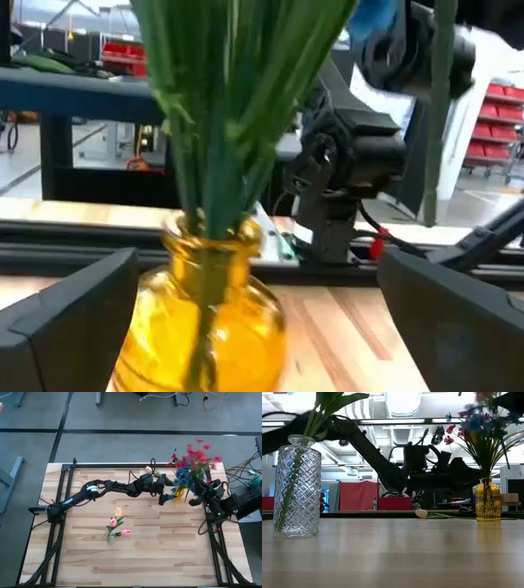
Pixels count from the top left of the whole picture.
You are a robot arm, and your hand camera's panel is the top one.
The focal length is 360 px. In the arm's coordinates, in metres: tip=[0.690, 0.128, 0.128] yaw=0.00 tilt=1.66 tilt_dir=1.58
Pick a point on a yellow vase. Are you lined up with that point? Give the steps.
Yellow vase: at (205, 323)
Where the gripper would land if lowered vertically: (255, 316)
Offset right in the image ≈ -0.015 m
Offset up in the image ≈ -0.003 m
Image right, in the arm's axes = (cos(yaw), sin(yaw)) = (cos(0.00), sin(0.00)) = (1.000, 0.000)
Image up, in the arm's axes = (-sin(yaw), cos(yaw)) = (0.000, 1.000)
Move = offset right × image right + offset up × image up = -0.015 × (1.000, 0.000) + (-0.003) × (0.000, 1.000) = (-0.015, -0.003) m
New position = tip + move = (0.690, 0.128) + (-0.015, -0.003) = (0.675, 0.125) m
Length of the move = √((-0.015)² + (-0.003)²) = 0.015 m
Lined up (within 0.02 m)? 0.015 < 0.02, so yes
